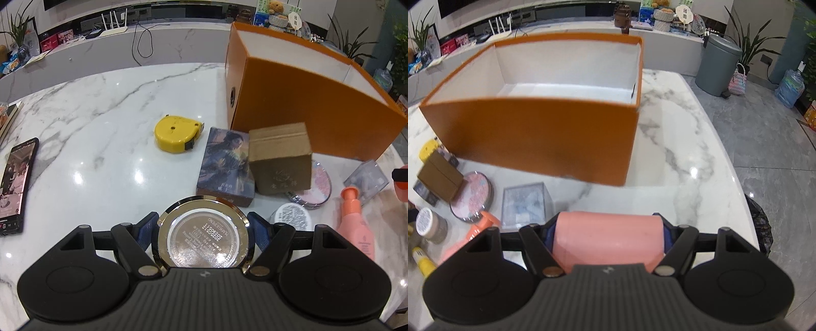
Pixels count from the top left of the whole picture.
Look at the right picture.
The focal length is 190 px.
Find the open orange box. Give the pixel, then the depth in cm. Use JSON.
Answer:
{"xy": [540, 138], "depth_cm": 17.7}

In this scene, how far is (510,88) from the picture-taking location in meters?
0.348

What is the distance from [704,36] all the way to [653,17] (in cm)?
40.5

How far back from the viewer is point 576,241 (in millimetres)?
103

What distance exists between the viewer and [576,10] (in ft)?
3.535

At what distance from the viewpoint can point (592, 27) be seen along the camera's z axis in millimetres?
987

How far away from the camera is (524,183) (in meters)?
0.228

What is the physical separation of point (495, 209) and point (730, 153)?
3.215ft

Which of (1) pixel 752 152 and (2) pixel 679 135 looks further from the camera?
(1) pixel 752 152

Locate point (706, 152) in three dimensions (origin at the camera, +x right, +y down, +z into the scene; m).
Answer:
(0.153, -0.031, 0.272)

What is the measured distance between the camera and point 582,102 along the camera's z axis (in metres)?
0.136

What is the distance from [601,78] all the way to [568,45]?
91mm

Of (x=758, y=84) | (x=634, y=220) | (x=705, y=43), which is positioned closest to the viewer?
(x=634, y=220)

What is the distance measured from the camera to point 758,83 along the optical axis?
1.435m

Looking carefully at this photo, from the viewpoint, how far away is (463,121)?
166 mm

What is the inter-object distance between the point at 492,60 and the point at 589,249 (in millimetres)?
399

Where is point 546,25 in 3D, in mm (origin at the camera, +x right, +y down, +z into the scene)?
(-472, -1084, 1050)

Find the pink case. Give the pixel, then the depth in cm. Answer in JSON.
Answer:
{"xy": [609, 241], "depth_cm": 10.4}

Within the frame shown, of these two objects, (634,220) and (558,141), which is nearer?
(634,220)
